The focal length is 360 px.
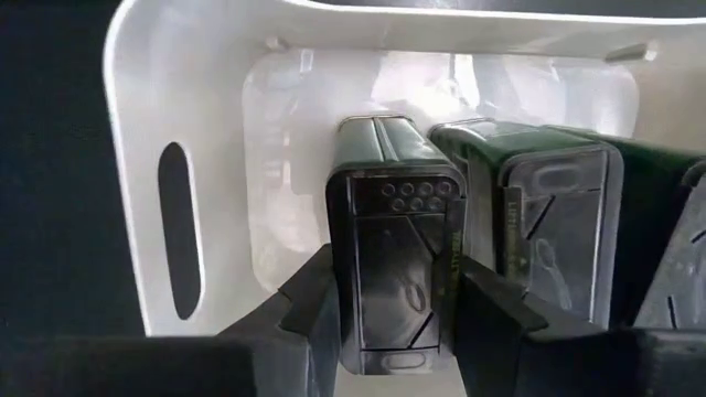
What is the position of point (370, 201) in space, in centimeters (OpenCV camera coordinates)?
(0.3, 0.0, 8.0)

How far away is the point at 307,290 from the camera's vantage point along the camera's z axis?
7.5 cm

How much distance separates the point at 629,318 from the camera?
0.350 ft

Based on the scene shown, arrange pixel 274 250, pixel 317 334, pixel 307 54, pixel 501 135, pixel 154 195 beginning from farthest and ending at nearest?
pixel 274 250, pixel 307 54, pixel 501 135, pixel 154 195, pixel 317 334

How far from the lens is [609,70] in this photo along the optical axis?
6.33 inches

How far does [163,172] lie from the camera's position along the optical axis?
0.130 meters

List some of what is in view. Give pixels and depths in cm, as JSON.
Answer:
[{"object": "dark tin", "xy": [394, 259], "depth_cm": 8.4}, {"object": "white bin", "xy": [182, 132], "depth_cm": 11.1}]

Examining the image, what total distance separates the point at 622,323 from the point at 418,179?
0.279 feet

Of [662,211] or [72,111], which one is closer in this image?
[662,211]

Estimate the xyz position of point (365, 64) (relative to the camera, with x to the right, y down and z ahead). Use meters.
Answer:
(0.004, -0.060, 0.158)

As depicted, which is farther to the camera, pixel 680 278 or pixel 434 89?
pixel 434 89

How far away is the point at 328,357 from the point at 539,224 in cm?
6.5

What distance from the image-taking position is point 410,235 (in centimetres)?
8.3

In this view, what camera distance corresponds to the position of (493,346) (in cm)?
7.1

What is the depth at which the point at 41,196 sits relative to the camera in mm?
173

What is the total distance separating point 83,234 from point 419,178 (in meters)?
0.183

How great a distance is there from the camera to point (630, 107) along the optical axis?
0.547ft
